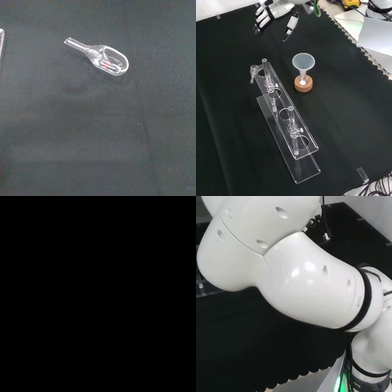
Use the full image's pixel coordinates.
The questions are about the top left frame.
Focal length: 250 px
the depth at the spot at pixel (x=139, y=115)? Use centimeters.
That's 36.0 centimeters.
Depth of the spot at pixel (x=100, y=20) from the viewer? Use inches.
17.8 inches, roughly.
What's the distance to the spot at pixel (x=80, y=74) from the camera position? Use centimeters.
Its depth is about 37.8 centimeters.
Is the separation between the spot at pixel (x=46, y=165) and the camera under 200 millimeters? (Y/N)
N.
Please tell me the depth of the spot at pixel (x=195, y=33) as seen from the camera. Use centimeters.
I'd say 48.7 centimeters.
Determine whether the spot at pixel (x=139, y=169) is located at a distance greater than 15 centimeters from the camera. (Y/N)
Y.
